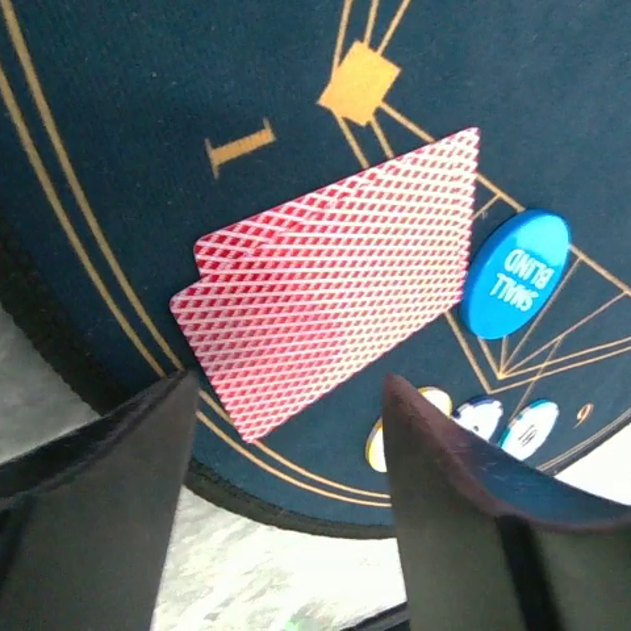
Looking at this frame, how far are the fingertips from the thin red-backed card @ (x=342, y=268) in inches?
approx 1.4 inches
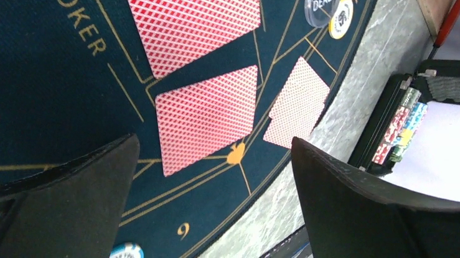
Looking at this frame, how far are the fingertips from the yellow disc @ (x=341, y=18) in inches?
approx 7.9 inches
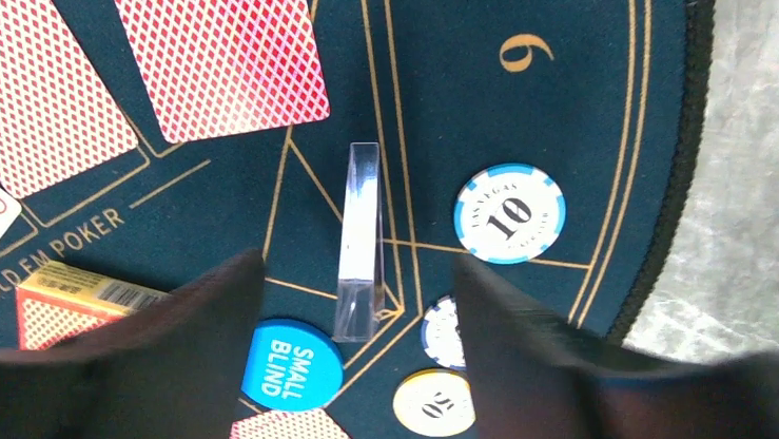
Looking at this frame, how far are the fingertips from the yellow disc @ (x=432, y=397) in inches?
approx 3.8 inches
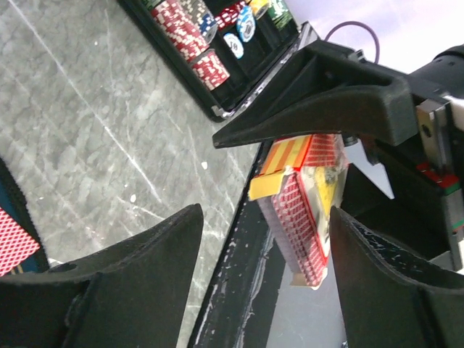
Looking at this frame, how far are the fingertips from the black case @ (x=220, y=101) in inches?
approx 12.4 inches
